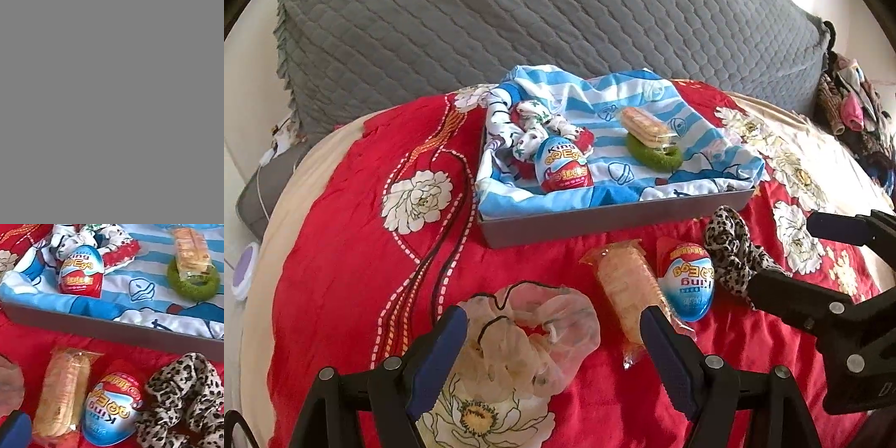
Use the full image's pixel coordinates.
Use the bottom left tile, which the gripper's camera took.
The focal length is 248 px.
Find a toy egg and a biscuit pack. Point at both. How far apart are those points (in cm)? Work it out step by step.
Toy egg: at (81, 274), depth: about 27.6 cm
Biscuit pack: at (190, 250), depth: about 28.6 cm
Offset in the image plane: about 13.5 cm
Depth offset = 28.6 - 27.6 = 1.0 cm
Distance = sqrt(offset in the image plane^2 + depth offset^2) = sqrt(13.5^2 + 1.0^2) = 13.5 cm
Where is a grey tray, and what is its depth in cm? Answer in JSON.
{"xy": [134, 334], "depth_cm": 24.3}
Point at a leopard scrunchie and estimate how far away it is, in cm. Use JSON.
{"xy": [186, 418], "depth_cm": 19.7}
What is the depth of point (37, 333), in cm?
27.7
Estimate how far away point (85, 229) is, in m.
0.324
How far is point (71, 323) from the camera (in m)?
0.258
